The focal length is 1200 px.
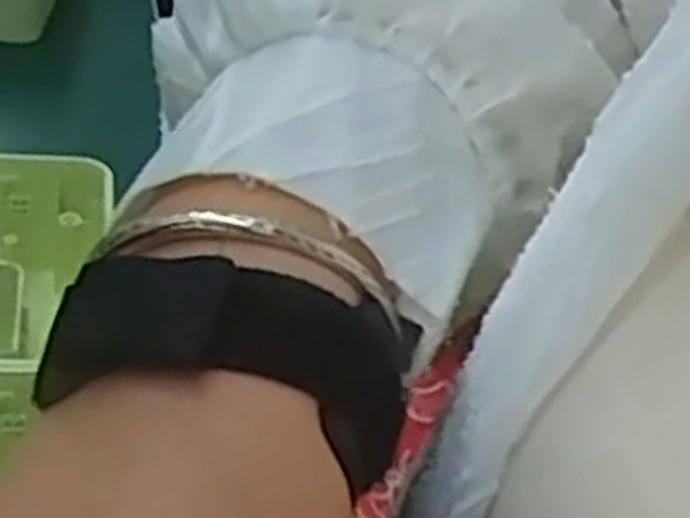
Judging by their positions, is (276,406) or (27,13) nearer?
(276,406)

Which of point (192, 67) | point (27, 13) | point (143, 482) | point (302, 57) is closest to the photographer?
point (143, 482)

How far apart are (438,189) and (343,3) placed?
48 millimetres

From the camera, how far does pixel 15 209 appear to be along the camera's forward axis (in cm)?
39.5

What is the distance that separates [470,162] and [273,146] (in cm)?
4.9

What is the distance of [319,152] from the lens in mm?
235

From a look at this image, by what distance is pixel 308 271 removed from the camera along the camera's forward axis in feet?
0.738

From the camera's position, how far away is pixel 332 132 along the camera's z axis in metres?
0.240

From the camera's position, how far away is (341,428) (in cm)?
21.3

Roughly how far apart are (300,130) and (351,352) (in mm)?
47

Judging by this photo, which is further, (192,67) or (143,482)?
(192,67)

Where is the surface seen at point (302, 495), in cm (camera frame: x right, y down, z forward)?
(-0.7, 3.9, 20.0)

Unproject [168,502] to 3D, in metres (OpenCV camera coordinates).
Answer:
(-0.028, 0.039, 0.191)

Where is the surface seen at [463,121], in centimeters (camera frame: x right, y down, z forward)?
(2.5, -3.0, 26.3)

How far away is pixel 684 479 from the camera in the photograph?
7.56 inches

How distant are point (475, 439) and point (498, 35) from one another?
0.090 meters

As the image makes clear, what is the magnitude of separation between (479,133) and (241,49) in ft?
0.190

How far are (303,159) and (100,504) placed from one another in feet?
0.259

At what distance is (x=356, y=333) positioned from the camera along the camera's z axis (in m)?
0.224

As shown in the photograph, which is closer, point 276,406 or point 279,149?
point 276,406

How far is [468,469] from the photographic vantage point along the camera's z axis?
22.7 centimetres

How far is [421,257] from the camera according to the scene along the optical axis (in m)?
0.236

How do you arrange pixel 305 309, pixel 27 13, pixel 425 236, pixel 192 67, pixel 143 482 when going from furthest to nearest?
pixel 27 13 → pixel 192 67 → pixel 425 236 → pixel 305 309 → pixel 143 482
